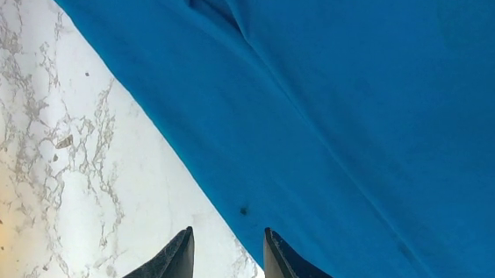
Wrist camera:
(1) In this image, is the blue cloth @ <337, 111> less than 7cm from the tips of the fingers?
Options: No | Yes
Solution: No
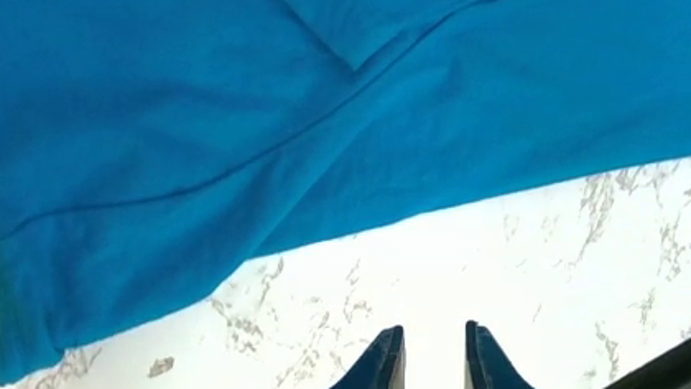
(2) In this image, is the blue cloth @ <183, 70> less than 6cm from the tips of the fingers?
Options: No | Yes
Solution: No
